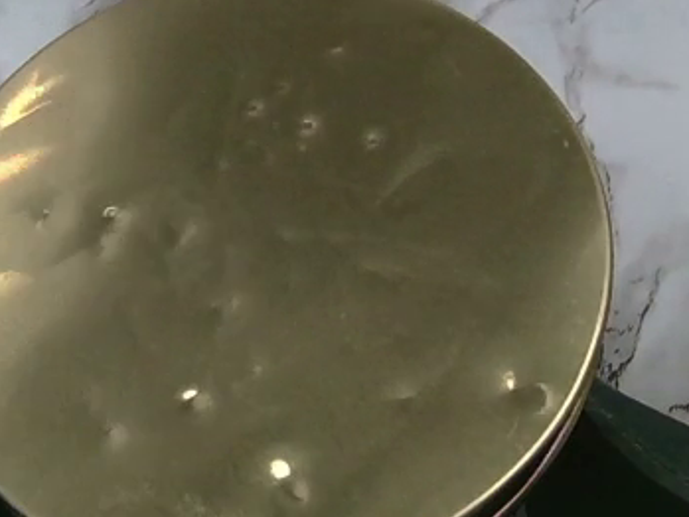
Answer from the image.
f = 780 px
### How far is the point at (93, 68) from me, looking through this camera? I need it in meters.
0.101

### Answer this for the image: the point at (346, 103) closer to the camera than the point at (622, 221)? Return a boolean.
true

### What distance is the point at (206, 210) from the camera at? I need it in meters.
0.092

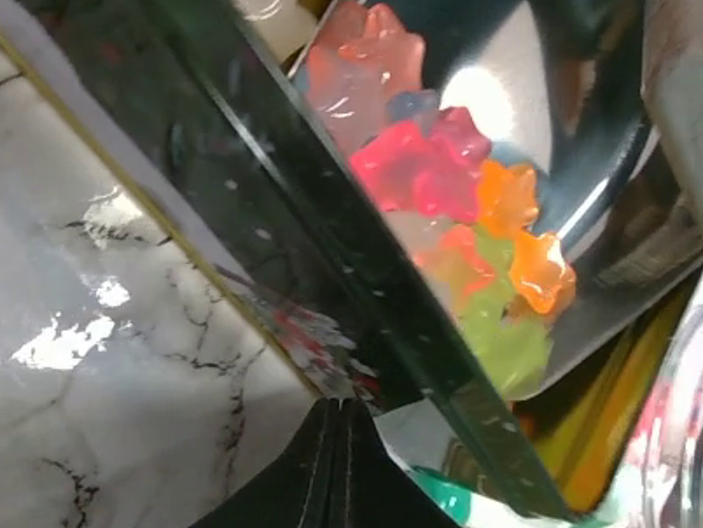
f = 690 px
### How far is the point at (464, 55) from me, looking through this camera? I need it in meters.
0.174

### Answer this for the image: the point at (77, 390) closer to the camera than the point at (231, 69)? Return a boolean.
false

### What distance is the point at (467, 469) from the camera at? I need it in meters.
0.132

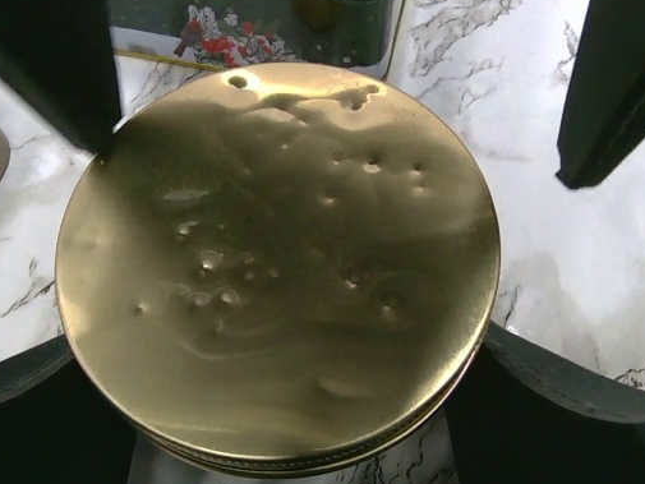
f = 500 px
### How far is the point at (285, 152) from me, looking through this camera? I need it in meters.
0.098

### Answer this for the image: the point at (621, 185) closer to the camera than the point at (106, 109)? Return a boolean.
false

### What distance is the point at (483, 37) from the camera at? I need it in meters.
0.207

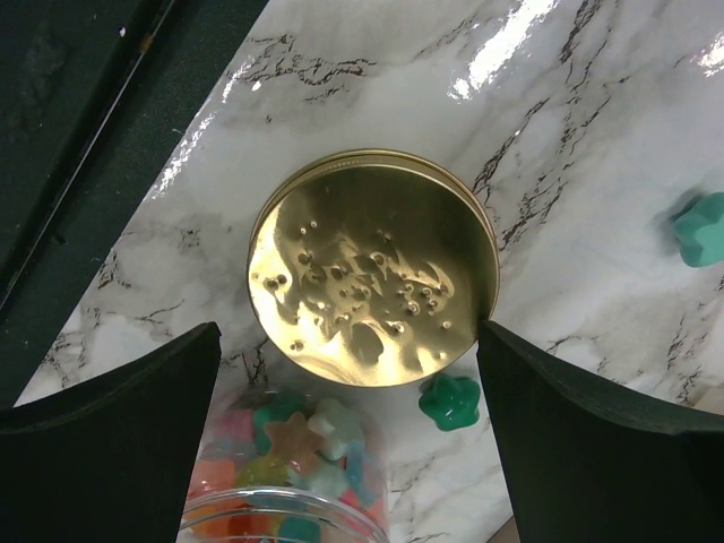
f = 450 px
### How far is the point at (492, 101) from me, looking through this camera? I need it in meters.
0.129

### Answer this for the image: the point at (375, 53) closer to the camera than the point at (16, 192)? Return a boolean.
true

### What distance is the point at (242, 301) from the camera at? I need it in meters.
0.161

